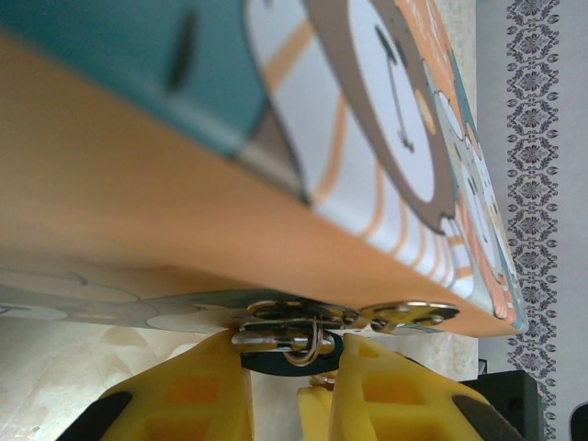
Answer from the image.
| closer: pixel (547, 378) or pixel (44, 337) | pixel (44, 337) |
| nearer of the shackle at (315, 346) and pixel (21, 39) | pixel (21, 39) |
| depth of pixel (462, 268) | 65 mm |
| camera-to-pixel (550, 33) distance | 569 mm |
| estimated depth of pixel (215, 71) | 31 mm |
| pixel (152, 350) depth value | 127 mm |
